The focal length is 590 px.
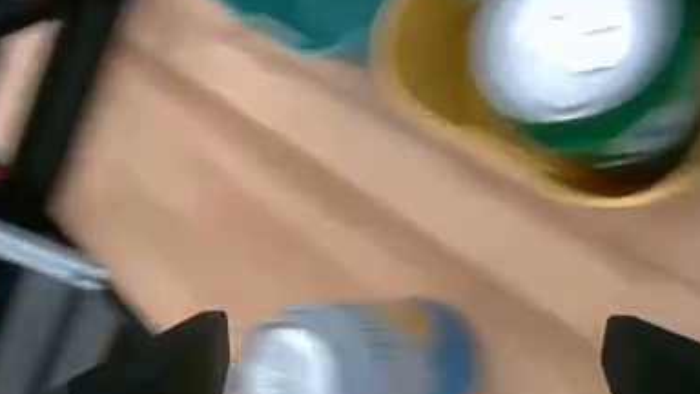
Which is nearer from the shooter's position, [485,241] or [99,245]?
[485,241]

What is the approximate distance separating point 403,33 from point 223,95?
7.71 inches

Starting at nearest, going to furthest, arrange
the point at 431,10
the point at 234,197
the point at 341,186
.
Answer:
the point at 431,10 < the point at 341,186 < the point at 234,197

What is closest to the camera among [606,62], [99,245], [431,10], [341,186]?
[606,62]

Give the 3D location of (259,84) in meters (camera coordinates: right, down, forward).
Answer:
(-0.061, -0.076, 0.407)

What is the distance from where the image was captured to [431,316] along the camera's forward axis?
0.289 metres

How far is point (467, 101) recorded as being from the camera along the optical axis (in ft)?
1.017

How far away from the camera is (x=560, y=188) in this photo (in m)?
0.213

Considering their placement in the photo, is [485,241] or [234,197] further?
[234,197]

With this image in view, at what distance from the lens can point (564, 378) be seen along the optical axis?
0.905 ft

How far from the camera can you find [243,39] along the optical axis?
1.382 feet

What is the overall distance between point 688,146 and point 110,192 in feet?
1.395

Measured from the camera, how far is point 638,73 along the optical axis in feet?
0.515

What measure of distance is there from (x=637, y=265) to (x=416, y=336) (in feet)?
0.345

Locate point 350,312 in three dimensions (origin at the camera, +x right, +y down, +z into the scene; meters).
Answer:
(0.000, 0.048, 0.241)

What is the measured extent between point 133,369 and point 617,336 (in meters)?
0.078

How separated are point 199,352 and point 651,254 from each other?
23.3 cm

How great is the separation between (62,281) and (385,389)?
1.303 feet

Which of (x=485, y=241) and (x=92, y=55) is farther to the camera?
(x=92, y=55)

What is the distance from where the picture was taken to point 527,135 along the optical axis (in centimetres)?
18.5

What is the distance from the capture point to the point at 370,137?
353mm

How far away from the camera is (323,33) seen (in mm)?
377

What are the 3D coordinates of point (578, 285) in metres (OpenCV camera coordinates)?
(0.109, 0.042, 0.277)
